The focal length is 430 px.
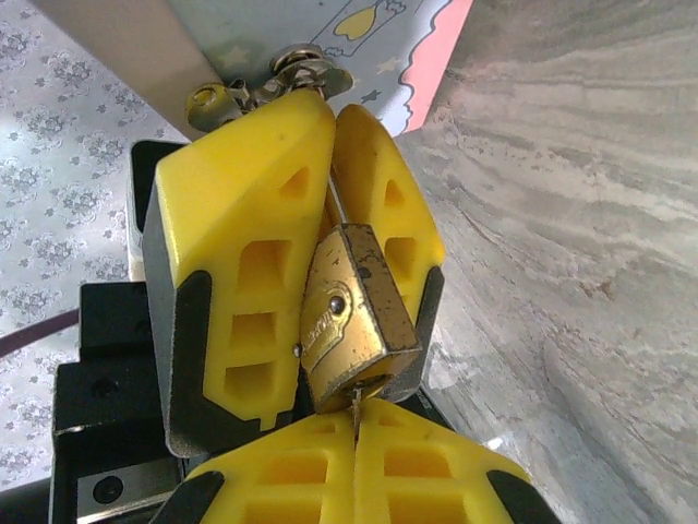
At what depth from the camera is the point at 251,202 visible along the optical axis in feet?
0.214

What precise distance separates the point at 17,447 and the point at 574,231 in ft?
2.836

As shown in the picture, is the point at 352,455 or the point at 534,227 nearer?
the point at 352,455

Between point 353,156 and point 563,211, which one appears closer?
point 353,156

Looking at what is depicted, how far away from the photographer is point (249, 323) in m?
0.074

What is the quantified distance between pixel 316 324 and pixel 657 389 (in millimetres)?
82

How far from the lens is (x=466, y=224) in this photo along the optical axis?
6.78 inches

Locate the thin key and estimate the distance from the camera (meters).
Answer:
[354, 405], 0.079 meters

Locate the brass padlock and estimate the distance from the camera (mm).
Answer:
(354, 311), 66 mm

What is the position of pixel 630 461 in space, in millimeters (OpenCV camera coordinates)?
(78, 56, 118)

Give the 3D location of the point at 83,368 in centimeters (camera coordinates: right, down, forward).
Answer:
(-6.5, 2.6, 10.3)

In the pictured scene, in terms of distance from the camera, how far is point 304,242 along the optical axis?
0.236ft

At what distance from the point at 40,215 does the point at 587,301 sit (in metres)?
0.735

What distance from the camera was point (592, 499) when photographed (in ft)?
0.489

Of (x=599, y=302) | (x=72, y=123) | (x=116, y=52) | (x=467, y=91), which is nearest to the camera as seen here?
(x=116, y=52)

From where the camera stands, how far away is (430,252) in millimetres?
88

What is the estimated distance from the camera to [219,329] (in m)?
0.069

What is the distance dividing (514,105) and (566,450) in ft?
0.409

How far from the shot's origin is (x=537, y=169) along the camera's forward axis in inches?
4.41
